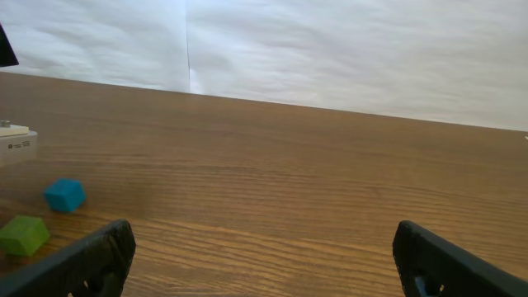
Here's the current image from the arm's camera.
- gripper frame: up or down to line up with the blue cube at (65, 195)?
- down
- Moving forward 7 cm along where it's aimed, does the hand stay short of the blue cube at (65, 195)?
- yes
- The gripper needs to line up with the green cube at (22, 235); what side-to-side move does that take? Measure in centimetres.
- 22.9 cm to the left
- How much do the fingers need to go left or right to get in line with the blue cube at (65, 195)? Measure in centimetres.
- 22.8 cm to the left
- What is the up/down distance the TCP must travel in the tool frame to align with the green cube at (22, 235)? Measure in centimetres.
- 11.6 cm down
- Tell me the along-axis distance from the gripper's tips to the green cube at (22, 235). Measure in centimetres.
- approx. 10.8 cm
